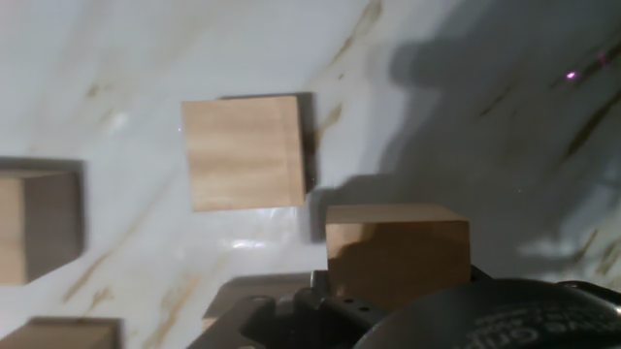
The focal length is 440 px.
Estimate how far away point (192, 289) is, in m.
0.296
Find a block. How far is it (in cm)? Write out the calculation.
Location: (243, 131)
Edges: (187, 157), (300, 150)
Size in the image = √((300 − 187)² + (157 − 150)²) = 113 px
Physical size ≈ 5.9 cm
Depth = focal length × physical size / size in the image = 440 × 5.9 / 113 = 23.0 cm
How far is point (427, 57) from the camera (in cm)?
28.2
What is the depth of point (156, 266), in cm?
29.4
